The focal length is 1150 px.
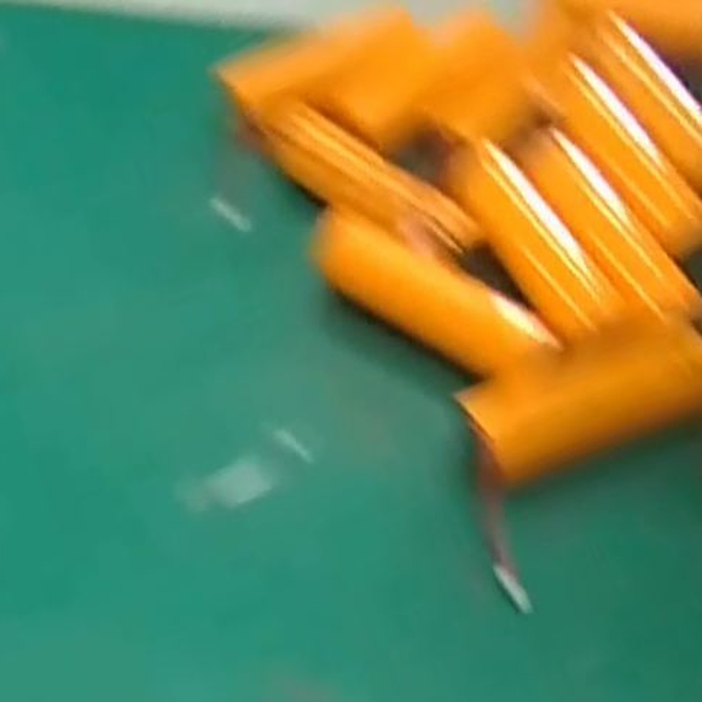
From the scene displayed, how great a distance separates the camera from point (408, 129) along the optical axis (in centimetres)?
38.7

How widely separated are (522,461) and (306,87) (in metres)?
0.152

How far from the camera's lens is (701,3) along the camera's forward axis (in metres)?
0.407

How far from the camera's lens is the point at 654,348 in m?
0.330

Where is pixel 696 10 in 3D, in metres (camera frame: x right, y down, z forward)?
(0.116, -0.114, 0.407)

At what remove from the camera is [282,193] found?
1.221ft

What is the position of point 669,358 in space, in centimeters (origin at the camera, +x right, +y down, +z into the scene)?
(8.8, 0.3, 33.0)

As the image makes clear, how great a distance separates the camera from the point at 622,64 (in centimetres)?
40.6

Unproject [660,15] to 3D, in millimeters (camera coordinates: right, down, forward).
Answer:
(105, -114, 412)

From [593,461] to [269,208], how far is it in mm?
129

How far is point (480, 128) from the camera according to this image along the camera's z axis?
1.263 ft

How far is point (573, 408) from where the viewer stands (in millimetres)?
322

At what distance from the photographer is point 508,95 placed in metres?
0.388

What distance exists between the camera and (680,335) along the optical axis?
0.334 m

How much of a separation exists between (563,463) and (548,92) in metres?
0.132
